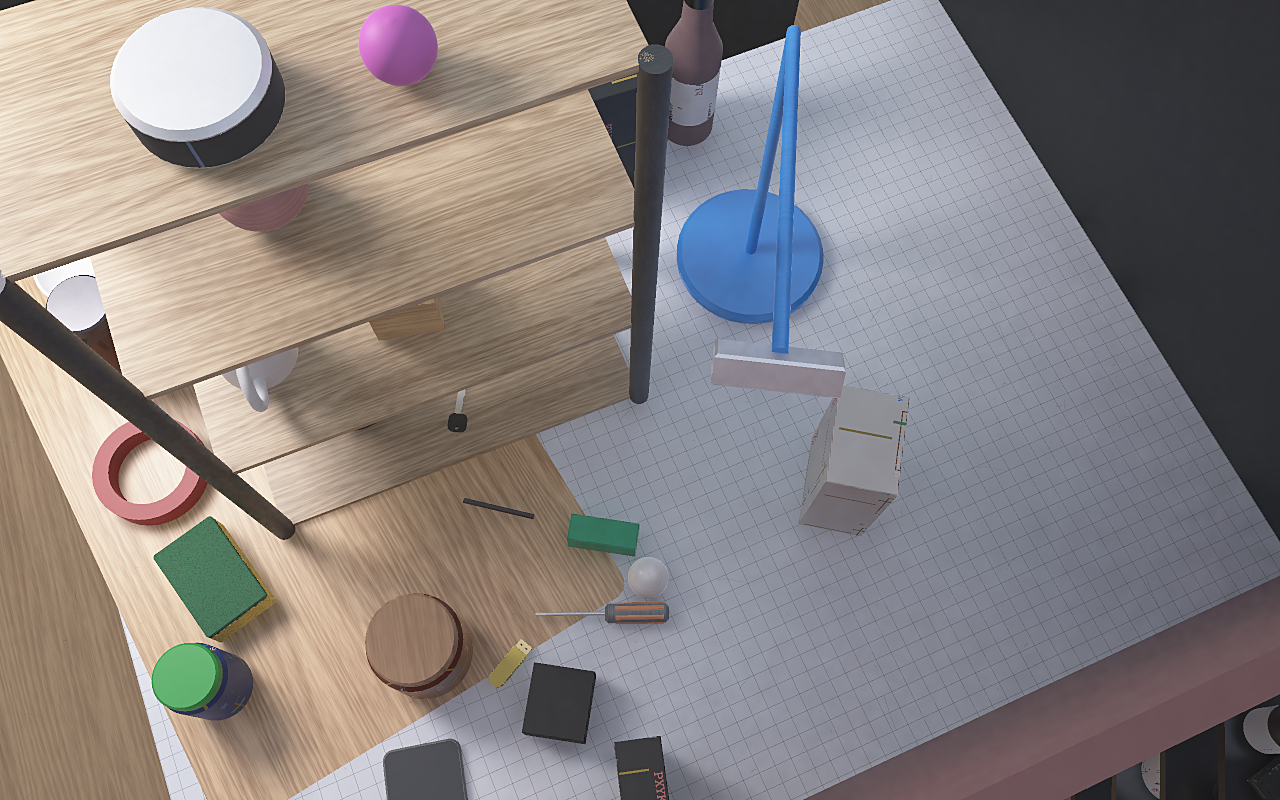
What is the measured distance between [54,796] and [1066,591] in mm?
1656

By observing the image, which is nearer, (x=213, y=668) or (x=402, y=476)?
(x=213, y=668)

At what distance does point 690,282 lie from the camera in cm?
120.0

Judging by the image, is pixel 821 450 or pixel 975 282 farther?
pixel 975 282

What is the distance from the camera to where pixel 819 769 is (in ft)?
3.446

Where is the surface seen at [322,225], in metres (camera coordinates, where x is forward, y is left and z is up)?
(0.811, 0.230, 0.126)

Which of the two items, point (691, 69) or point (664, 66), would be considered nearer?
point (664, 66)

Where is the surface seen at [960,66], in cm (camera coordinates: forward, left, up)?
(132.0, -37.7, 39.3)

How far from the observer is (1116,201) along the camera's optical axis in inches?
46.22

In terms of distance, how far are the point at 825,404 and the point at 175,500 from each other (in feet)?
2.169

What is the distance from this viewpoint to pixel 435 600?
39.38 inches

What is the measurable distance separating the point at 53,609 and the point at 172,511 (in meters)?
1.072

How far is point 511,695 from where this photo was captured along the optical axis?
1068mm

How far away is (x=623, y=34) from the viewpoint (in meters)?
0.650

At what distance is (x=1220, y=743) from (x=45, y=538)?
1.912 meters

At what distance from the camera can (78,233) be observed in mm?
600

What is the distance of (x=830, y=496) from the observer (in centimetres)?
101.9
